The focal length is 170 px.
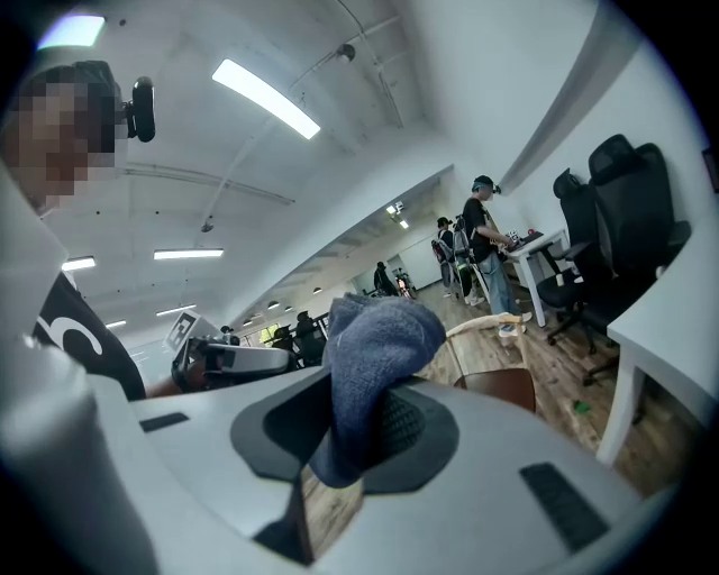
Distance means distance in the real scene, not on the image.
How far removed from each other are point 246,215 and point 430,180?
3391mm

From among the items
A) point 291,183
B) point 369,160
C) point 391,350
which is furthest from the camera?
point 291,183

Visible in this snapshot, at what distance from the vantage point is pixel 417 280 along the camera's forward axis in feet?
16.53

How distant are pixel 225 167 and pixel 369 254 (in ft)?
13.30

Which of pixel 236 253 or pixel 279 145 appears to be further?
pixel 236 253

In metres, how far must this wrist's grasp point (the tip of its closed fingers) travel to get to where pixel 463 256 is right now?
1.84

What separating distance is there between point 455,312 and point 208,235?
498.9 cm

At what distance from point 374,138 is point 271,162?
1.74m

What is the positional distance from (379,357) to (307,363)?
8.883 feet

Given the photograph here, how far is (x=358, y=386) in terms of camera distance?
0.255 feet

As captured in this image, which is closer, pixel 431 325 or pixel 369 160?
pixel 431 325

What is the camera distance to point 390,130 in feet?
7.18

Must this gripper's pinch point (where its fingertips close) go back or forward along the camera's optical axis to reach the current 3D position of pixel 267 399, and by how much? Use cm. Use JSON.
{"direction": "back", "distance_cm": 4.4}

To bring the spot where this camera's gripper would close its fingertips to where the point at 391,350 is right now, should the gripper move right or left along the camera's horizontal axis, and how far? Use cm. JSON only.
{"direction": "right", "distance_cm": 2.7}

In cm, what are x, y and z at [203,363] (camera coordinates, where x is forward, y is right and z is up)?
(13.7, -15.4, -8.0)

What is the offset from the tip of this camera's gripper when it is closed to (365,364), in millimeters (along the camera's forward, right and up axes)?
(-26, 14, 15)

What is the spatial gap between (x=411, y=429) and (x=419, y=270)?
5350 millimetres

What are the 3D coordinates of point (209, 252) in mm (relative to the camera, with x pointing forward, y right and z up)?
(2269, -2292, 578)

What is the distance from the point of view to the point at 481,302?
2530mm

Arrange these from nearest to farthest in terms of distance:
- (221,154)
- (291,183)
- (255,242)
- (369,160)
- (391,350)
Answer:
(391,350) → (221,154) → (369,160) → (291,183) → (255,242)

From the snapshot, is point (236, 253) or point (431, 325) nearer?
point (431, 325)

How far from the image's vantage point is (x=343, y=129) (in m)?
1.96

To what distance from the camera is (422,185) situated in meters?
2.30

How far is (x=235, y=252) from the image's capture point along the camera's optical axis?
147.40 inches

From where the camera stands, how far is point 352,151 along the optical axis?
240.7cm

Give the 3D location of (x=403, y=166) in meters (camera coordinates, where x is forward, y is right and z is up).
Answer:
(2.232, 0.815, 1.860)

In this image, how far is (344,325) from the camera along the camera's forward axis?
0.10m
